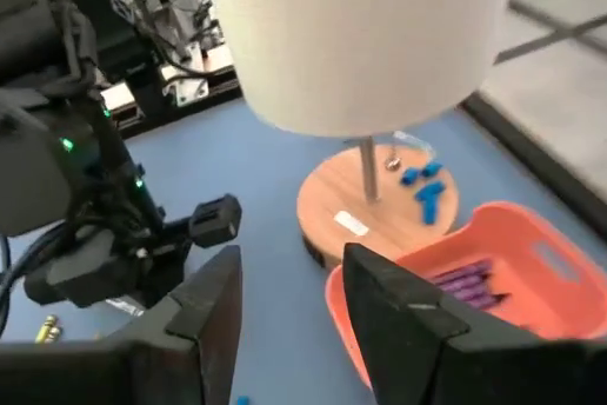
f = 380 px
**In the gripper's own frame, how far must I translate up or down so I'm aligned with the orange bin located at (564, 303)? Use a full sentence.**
The up/down move of the end effector in its own frame that lines it up with the orange bin located at (564, 303) is 9.8cm down.

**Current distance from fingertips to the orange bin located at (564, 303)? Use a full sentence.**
From the end effector fingertips to the orange bin located at (564, 303) it is 24.9cm.

